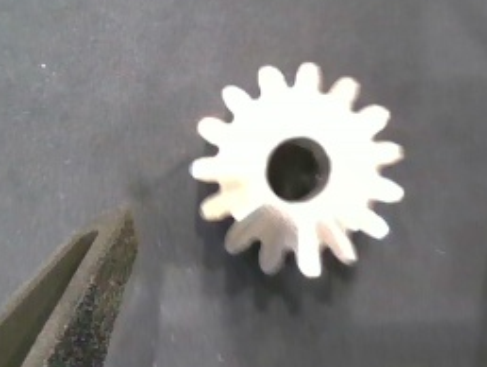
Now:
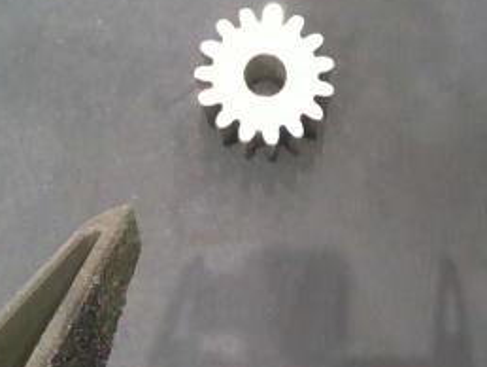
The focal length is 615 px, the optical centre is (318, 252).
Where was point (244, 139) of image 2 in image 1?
[267, 265]
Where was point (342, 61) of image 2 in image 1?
[398, 120]
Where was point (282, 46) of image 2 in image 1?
[323, 123]
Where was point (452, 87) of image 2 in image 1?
out of view
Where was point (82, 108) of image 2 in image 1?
[22, 196]
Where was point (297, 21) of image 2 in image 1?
[346, 87]
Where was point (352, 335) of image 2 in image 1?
out of view
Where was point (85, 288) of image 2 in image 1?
on the gripper
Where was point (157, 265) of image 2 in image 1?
out of view
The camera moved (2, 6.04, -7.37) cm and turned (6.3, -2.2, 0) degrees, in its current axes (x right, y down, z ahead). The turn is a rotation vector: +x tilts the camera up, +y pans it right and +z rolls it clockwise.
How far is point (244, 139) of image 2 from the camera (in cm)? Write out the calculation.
Match in image 1: (267, 265)
Lens distortion: small
With the camera's turn undone = (267, 265) rotated by (-6.3, 2.2, 0) degrees = (290, 333)
Shift in y = 333 − 139 = 194 px
Pixels from centre = 333 − 252 = 81 px
Depth = (focal length × move down − pixels from centre × move ahead) / shift = (615 × 6.04 − 81 × (-7.37)) / 194 = (3714.6 − (-596.97)) / 194 = 4311.57 / 194 = 22.2 cm
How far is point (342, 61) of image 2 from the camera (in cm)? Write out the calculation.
Match in image 1: (398, 120)
Lens distortion: small
With the camera's turn undone = (398, 120) rotated by (-6.3, 2.2, 0) degrees = (421, 189)
Shift in y = 189 − 61 = 128 px
Pixels from centre = 189 − 252 = -63 px
Depth = (focal length × move down − pixels from centre × move ahead) / shift = (615 × 6.04 − (-63) × (-7.37)) / 128 = (3714.6 − 464.31) / 128 = 3250.29 / 128 = 25.4 cm
